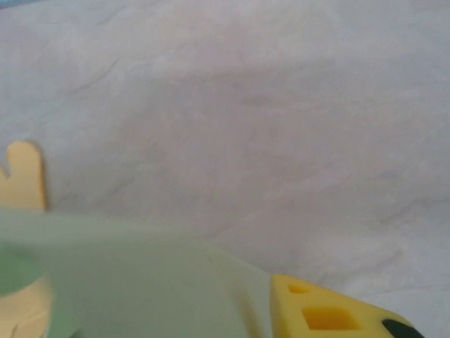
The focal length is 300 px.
Q1. Distance the end effector must still advance to draw level with the green sheet at <149, 292> (cm)? Roughly is fine.
A1. 9cm

Q2. To center the green sheet at <149, 292> on the gripper's axis, what sideways and vertical motion is required (cm)? Roughly is fine.
A2. 7cm to the left and 10cm down

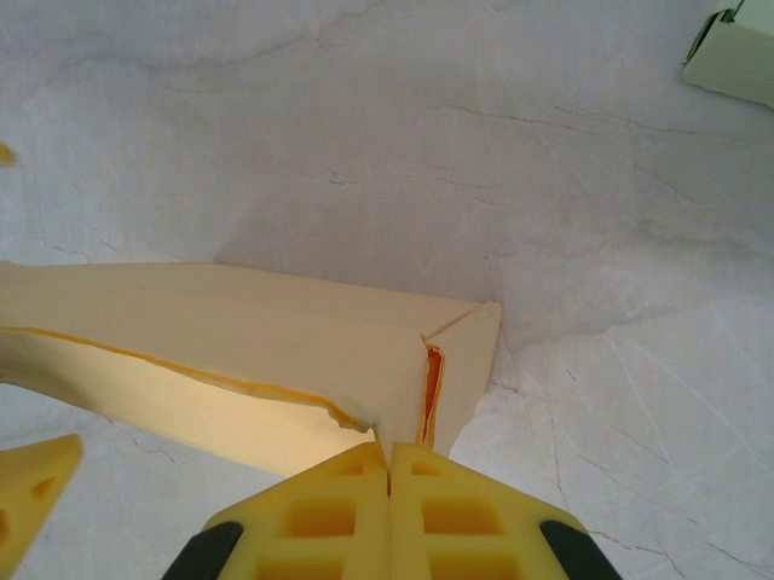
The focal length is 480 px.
Q3. Distance the end effector must still advance to draw level with the paper box at <729, 61> (cm)? Roughly is fine.
A3. 10cm

Q4. To center the paper box at <729, 61> on the gripper's axis, what sideways and vertical motion is required (cm)? Roughly is fine.
A4. 11cm to the right and 7cm up

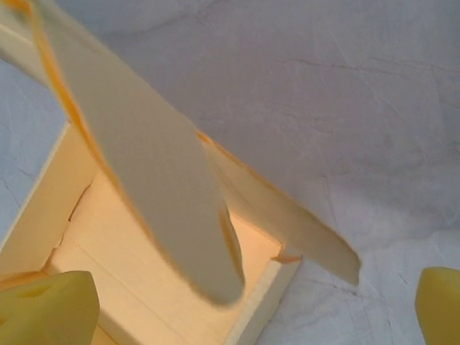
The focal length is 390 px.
Q5. Distance the end effector must still advance to draw level with the paper box at <120, 221> (cm)? Roughly is fine.
A5. 13cm

